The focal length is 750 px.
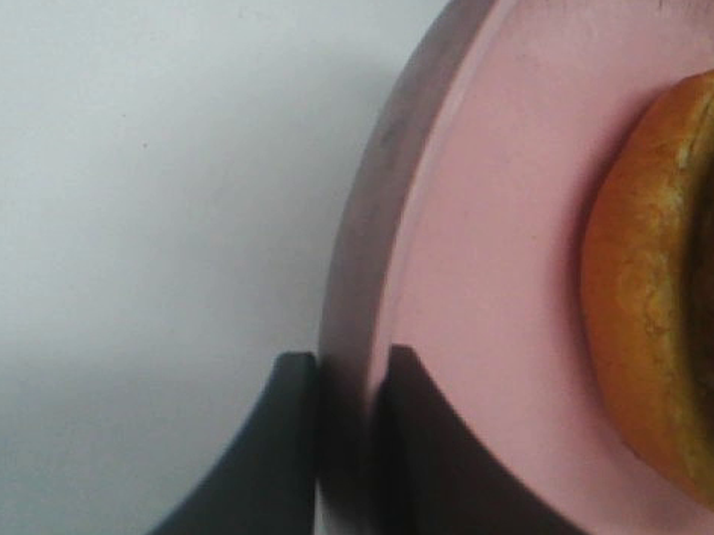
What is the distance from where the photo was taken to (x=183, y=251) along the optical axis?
238 mm

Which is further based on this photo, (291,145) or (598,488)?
(291,145)

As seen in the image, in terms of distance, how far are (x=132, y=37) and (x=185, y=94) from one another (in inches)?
0.92

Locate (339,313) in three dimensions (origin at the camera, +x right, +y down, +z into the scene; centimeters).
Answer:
(-0.3, 0.7, 11.2)

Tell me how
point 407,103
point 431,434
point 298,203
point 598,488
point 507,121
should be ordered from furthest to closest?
1. point 298,203
2. point 598,488
3. point 507,121
4. point 407,103
5. point 431,434

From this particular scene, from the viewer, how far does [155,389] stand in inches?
9.48

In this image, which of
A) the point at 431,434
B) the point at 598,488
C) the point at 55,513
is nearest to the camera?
the point at 431,434

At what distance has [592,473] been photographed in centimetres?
17.7

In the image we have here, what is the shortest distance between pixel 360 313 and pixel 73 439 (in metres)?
0.153

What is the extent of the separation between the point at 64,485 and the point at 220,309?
69 millimetres

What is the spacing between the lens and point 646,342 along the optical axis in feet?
0.507

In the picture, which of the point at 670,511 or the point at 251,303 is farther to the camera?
the point at 251,303

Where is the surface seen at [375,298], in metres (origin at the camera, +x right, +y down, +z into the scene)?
(0.003, 0.004, 0.102)

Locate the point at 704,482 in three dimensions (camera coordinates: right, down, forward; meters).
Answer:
(0.070, 0.043, 0.160)

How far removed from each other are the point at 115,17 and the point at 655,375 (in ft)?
0.570

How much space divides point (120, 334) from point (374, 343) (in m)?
0.147

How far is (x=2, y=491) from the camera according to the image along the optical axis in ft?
0.708

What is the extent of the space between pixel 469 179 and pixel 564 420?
0.199 feet

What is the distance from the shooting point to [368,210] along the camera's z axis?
4.44 inches

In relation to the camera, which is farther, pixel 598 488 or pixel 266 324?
pixel 266 324

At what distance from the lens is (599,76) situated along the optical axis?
16.5 centimetres

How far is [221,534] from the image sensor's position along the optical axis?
0.070 meters

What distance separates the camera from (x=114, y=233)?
0.728 ft
